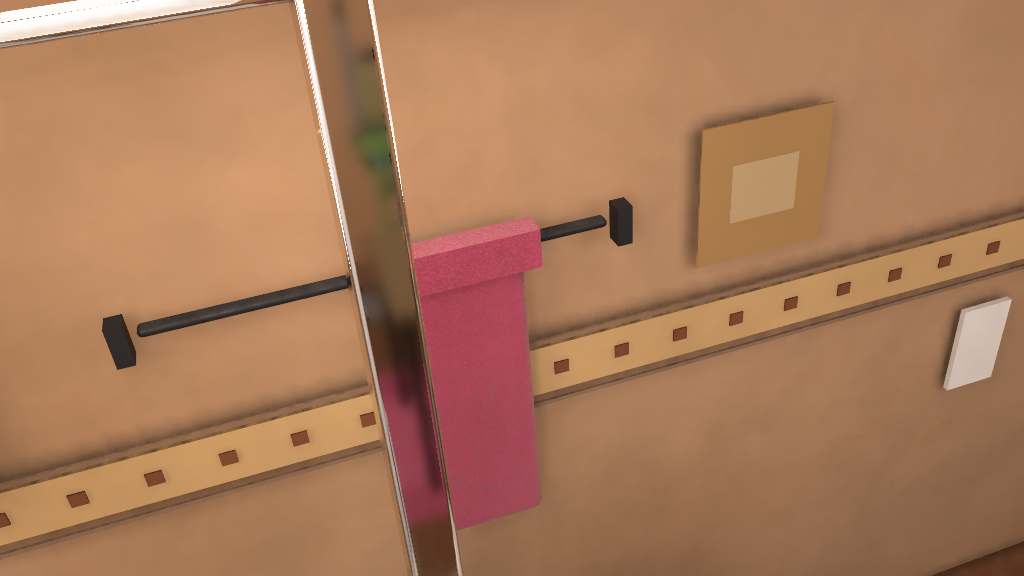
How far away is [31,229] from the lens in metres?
1.459

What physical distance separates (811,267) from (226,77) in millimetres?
1287

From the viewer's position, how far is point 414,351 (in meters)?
1.178

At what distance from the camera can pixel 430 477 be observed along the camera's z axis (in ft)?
4.261

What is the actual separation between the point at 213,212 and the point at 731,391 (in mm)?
1272

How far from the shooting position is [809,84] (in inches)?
71.24

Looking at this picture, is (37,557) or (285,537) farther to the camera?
(285,537)

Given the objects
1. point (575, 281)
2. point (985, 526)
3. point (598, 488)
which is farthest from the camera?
point (985, 526)

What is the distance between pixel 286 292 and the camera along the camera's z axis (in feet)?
5.169

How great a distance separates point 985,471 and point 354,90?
248.1 cm

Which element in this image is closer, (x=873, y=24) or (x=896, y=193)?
(x=873, y=24)

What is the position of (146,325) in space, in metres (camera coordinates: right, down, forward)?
(-0.609, 0.062, 1.522)

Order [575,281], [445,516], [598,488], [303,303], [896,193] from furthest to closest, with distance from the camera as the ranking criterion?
[598,488] → [896,193] → [575,281] → [303,303] → [445,516]

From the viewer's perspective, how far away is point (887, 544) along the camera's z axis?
275.8cm

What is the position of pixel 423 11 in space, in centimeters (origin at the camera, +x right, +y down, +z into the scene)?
(-14.4, -45.0, 148.7)

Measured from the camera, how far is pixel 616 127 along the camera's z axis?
1.715 meters

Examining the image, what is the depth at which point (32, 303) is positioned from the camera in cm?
152.1

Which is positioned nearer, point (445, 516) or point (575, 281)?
point (445, 516)

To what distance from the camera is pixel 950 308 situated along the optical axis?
2.297 m

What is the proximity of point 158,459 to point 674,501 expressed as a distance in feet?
4.131

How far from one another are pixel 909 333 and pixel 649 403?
2.357ft

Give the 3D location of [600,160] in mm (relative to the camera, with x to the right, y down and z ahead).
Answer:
(169, -243, 1741)

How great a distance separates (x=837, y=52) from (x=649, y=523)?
1231mm
